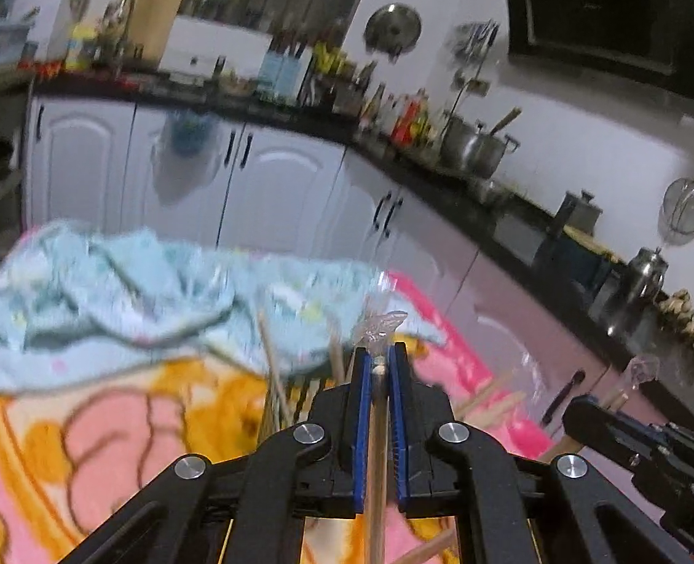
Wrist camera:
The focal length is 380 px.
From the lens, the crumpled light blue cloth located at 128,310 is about 16.9 in away.
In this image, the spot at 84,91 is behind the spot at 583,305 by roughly 15.2 in.
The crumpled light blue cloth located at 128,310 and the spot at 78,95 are 42.2 in apart.
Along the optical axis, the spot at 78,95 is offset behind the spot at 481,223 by 5.0 in.
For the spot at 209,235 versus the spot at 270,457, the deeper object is the spot at 209,235.
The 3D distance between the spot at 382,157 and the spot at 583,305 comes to 32.9 in.
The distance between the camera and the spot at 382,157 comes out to 47.3 in.
